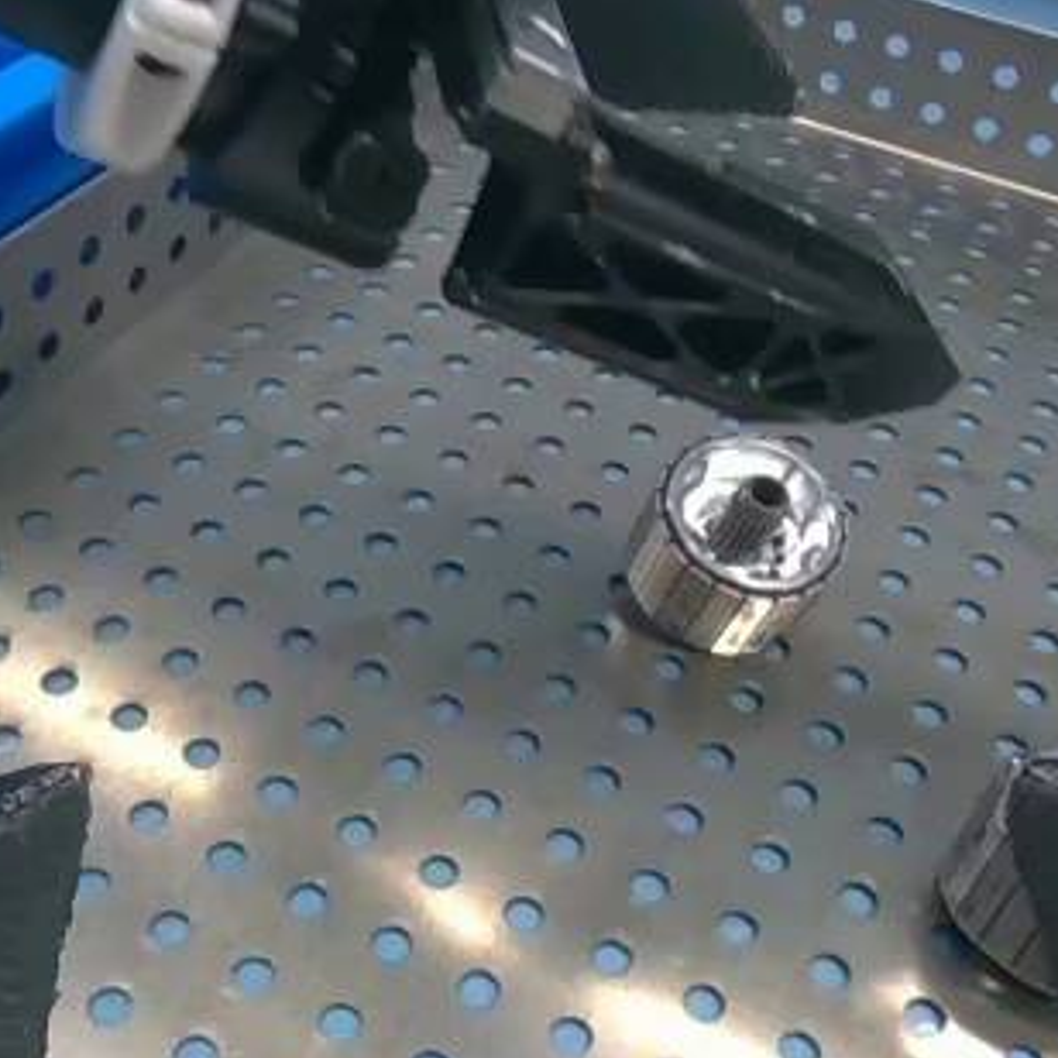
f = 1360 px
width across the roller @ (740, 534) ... 3.5cm
